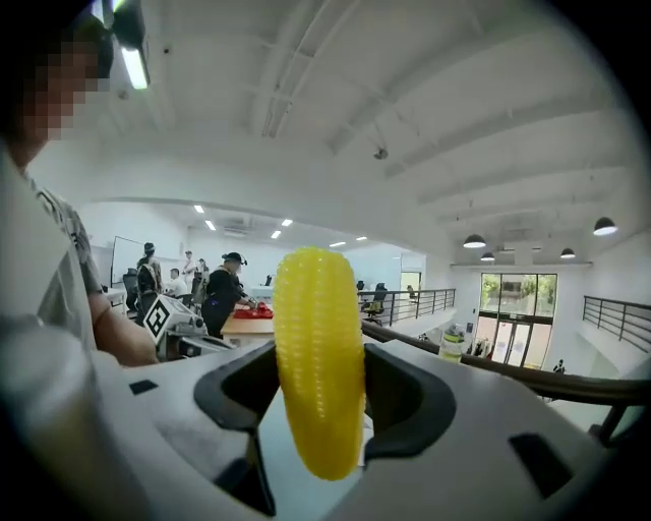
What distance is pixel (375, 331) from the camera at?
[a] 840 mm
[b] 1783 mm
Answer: a
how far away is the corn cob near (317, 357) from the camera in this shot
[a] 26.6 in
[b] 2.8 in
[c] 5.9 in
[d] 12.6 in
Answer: b
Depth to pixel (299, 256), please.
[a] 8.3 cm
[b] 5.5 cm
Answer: a
